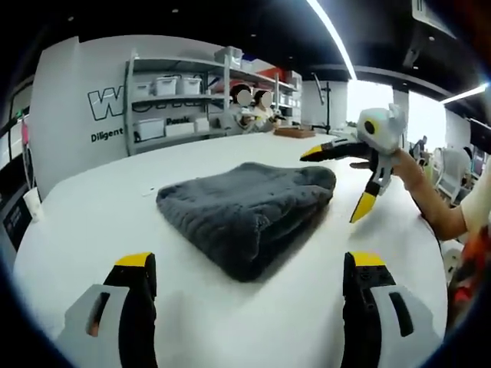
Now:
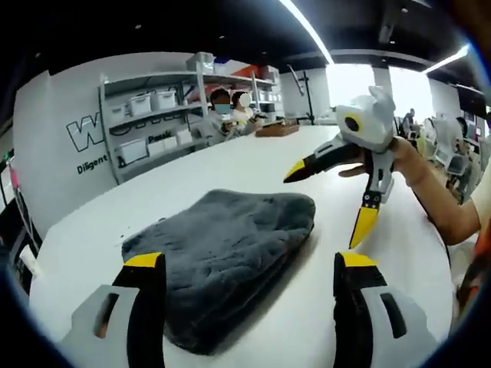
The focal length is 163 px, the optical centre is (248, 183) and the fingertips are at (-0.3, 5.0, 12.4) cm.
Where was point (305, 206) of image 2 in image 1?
[328, 176]
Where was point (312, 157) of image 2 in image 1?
[329, 145]
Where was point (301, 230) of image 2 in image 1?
[326, 190]
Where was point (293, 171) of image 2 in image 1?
[310, 152]
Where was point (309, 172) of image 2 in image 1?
[324, 156]
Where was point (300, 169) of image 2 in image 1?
[317, 152]
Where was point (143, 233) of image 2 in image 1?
[181, 184]
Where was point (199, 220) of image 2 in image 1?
[238, 180]
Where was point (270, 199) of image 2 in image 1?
[300, 171]
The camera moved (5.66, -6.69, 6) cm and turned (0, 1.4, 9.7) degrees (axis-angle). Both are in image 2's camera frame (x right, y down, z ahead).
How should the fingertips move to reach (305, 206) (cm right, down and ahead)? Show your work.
In image 1: (328, 176)
Lens distortion: too large to triangulate
Depth ≈ 20.8 cm
Right of the camera ≈ 7.7 cm
Down from the camera ≈ 3.1 cm
Offset = (right, down, depth) - fingertips = (7.7, 3.1, 20.8) - (-0.3, 5.0, 12.4) = (8.0, -1.9, 8.4) cm
Between the fingers? no
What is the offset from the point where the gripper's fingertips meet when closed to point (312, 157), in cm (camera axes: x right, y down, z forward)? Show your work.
In image 1: (329, 145)
Lens distortion: too large to triangulate
Depth ≈ 24.7 cm
Right of the camera ≈ 10.4 cm
Down from the camera ≈ -4.2 cm
Offset = (right, down, depth) - fingertips = (10.4, -4.2, 24.7) - (-0.3, 5.0, 12.4) = (10.7, -9.2, 12.3) cm
Between the fingers? no
